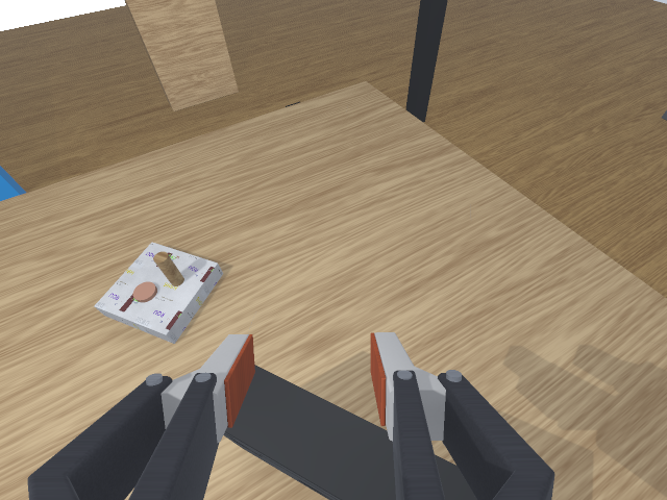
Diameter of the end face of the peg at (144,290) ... 2.9 centimetres
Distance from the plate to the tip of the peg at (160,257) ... 5.5 centimetres
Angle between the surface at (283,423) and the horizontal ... 0°
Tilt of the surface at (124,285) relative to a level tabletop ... 0°
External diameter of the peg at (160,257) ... 1.8 centimetres
